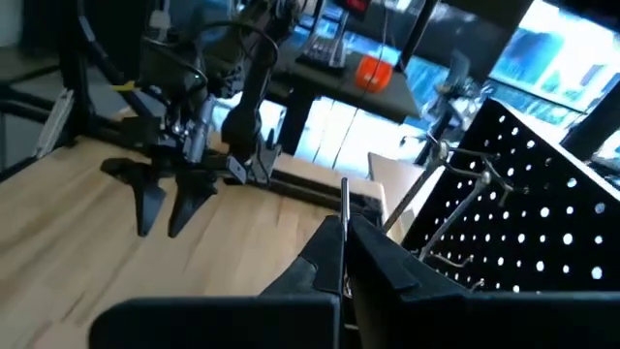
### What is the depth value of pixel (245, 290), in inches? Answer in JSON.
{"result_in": 20.9}

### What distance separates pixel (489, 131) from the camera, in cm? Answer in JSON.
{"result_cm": 28.2}

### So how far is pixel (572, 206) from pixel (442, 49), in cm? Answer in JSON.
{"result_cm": 336.2}

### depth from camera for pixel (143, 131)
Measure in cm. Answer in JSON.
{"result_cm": 34.7}

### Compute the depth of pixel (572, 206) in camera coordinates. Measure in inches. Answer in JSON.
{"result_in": 7.5}

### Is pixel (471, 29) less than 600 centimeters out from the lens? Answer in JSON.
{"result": true}

